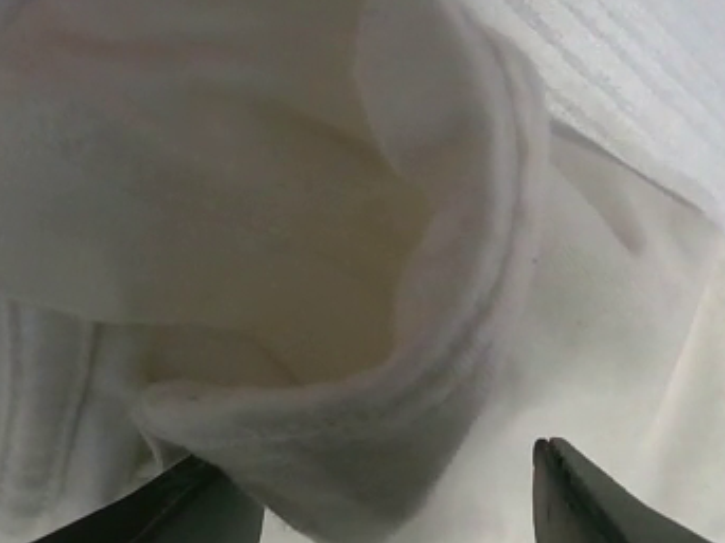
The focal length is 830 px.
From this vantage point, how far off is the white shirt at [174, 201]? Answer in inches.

4.8 in

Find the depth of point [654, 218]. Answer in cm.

14.9 cm

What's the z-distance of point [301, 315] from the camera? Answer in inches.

5.4 in

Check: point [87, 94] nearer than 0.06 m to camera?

No

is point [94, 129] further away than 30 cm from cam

No

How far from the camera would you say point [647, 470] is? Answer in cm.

19.7 cm

